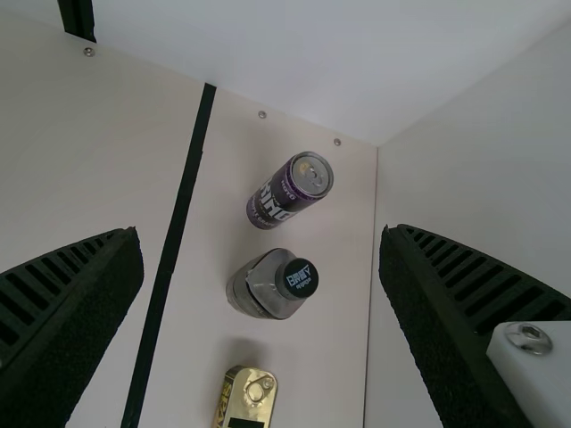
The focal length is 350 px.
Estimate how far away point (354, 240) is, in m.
0.571
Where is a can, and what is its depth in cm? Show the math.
Location: (302, 182)
Opposite edges: (273, 174), (303, 208)
Span in pixels = sqrt((303 - 273)^2 + (208 - 174)^2) = 45 px
Actual span ≈ 5.3 cm
Depth = focal length * actual span / span in pixels = 350 * 5.3 / 45 = 41.2 cm
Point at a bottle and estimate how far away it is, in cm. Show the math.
Location: (270, 287)
Opposite edges: (250, 262), (297, 309)
Span in pixels = sqrt((297 - 250)^2 + (309 - 262)^2) = 66 px
Actual span ≈ 7.2 cm
Depth = focal length * actual span / span in pixels = 350 * 7.2 / 66 = 38.2 cm
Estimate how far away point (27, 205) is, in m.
0.400
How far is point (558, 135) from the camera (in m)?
0.346
